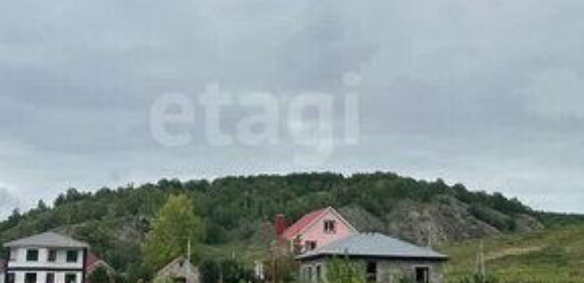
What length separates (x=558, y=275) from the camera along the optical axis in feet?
147

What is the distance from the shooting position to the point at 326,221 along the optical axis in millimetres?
65370

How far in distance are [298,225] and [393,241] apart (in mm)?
20458

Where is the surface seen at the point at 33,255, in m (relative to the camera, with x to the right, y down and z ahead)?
(-20.88, 9.24, 61.97)

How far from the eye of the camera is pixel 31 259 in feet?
203

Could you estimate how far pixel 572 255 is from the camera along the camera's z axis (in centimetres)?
6317

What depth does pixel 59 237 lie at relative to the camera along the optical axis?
206ft

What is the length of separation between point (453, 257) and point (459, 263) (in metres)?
8.47

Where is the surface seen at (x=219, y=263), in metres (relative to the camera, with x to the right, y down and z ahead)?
(-6.03, 10.12, 64.02)

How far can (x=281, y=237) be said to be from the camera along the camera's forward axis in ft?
220

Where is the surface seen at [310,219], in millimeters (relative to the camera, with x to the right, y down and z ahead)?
(1494, 6621, 66064)

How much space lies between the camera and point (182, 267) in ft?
212

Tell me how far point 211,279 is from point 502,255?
82.5ft

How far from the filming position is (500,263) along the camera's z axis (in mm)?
61872

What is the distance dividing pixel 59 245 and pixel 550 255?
3958 cm

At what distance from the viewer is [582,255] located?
62.8 metres
